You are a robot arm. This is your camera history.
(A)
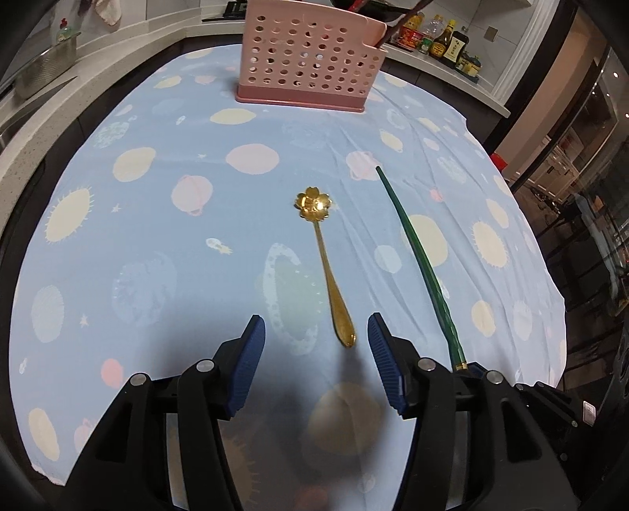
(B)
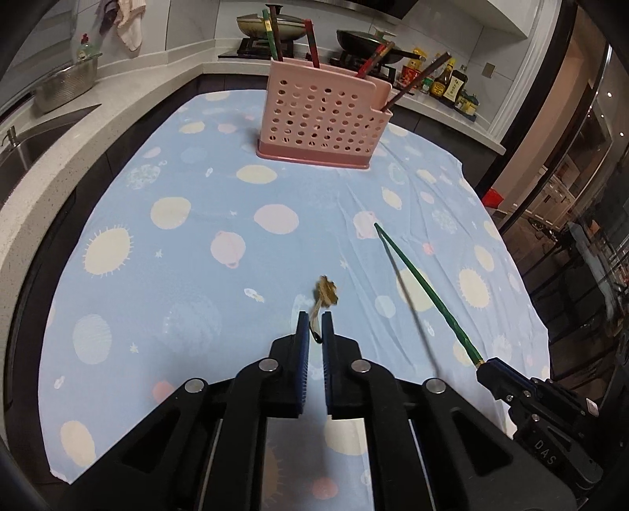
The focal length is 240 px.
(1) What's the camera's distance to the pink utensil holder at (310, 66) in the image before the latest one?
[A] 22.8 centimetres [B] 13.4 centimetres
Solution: [A] 22.8 centimetres
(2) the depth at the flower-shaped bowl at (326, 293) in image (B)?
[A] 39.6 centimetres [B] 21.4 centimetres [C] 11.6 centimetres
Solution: [B] 21.4 centimetres
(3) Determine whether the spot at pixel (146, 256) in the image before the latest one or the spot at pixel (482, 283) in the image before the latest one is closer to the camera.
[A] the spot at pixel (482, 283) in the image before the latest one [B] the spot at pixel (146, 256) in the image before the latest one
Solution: [B] the spot at pixel (146, 256) in the image before the latest one
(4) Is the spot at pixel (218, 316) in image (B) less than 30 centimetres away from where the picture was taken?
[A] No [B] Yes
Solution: [B] Yes
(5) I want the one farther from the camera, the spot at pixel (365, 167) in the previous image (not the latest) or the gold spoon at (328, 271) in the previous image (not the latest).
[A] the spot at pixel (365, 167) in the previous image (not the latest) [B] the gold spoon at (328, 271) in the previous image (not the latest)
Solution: [A] the spot at pixel (365, 167) in the previous image (not the latest)
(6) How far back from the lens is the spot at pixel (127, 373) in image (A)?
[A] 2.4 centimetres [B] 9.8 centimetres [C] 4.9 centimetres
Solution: [B] 9.8 centimetres
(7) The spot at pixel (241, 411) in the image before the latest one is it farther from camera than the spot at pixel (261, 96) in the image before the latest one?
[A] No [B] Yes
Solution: [A] No
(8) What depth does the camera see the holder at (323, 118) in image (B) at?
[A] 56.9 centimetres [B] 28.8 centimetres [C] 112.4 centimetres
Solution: [B] 28.8 centimetres
